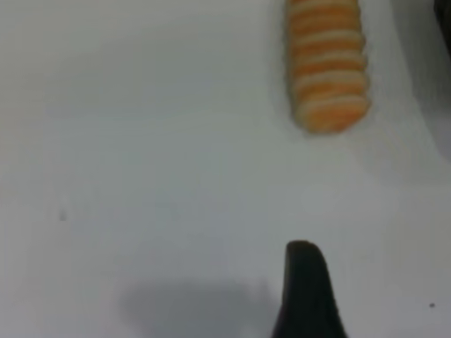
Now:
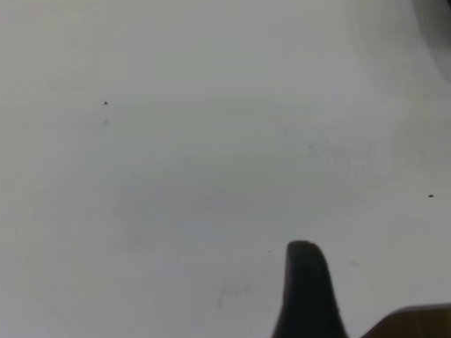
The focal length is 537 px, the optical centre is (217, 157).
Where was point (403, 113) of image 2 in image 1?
[398, 204]
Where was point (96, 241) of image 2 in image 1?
out of view
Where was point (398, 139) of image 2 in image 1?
[394, 238]
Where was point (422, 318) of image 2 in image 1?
out of view
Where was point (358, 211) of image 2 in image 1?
[353, 332]
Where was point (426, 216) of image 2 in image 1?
[426, 332]
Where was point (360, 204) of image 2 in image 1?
[356, 323]
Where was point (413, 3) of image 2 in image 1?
[408, 53]
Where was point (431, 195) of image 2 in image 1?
[431, 307]
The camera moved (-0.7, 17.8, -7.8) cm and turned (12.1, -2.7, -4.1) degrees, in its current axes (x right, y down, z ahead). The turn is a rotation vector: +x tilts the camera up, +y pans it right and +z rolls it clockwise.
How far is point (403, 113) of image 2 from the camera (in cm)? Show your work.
Same point in image 1: (398, 204)
Lens distortion: small
Without the rotation = (398, 204) rotated by (-12.1, 2.7, 4.1) degrees = (427, 339)
Shift in y = 339 - 113 = 226 px
Pixels from centre = 339 - 157 = 182 px
Depth = (focal length * move down - pixels from centre * move ahead) / shift = (537 * 17.8 - 182 * (-7.8)) / 226 = (9558.6 - (-1419.6)) / 226 = 10978.2 / 226 = 48.6 cm
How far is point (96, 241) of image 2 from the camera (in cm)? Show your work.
Same point in image 1: out of view, so can't triangulate
Depth by eye: about 43.9 cm
